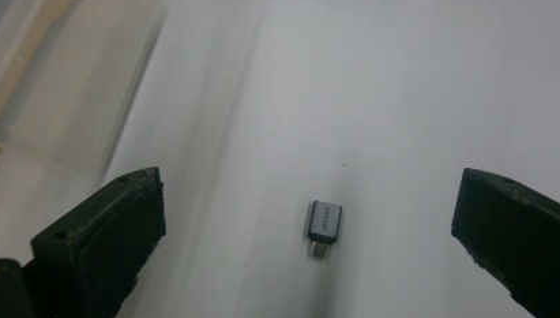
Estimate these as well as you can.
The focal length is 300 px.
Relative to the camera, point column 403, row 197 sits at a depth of 16 cm.
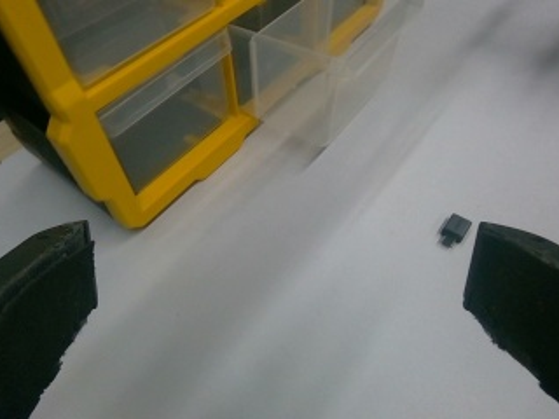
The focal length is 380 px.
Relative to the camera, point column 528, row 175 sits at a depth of 32 cm.
